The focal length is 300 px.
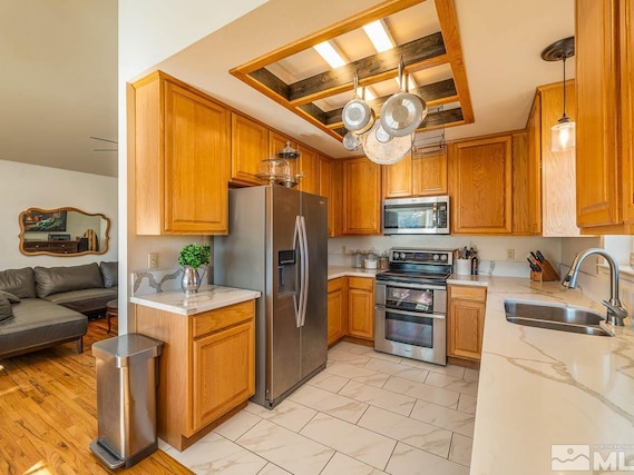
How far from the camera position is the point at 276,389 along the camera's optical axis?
225cm

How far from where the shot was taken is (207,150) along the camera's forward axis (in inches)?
84.9

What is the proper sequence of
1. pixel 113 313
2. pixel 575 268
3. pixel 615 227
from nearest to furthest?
pixel 615 227, pixel 575 268, pixel 113 313

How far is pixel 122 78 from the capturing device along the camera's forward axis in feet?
6.57

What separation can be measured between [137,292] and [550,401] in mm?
2267

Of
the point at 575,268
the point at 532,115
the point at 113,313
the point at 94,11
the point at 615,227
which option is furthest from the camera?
the point at 113,313

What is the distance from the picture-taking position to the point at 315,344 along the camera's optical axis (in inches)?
107

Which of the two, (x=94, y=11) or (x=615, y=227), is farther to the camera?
(x=94, y=11)

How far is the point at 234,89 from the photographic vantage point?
2040mm

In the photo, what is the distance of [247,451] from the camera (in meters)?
1.79

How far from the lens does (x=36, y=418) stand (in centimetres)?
205

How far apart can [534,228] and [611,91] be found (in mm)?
1754

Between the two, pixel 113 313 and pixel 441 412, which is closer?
pixel 441 412

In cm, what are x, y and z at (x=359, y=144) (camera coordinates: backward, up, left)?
(-214, 67, -30)

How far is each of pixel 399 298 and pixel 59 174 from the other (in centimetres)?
587

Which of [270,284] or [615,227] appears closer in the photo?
[615,227]

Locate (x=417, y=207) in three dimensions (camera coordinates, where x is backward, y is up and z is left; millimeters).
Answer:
(-3380, 337, -1117)

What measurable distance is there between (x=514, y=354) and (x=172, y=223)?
1948mm

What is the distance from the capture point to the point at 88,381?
2628mm

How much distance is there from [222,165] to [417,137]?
1652 mm

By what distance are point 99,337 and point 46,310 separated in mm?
729

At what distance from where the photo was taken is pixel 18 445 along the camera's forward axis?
70.3 inches

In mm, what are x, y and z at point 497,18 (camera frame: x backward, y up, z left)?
(-1392, 1002, -820)
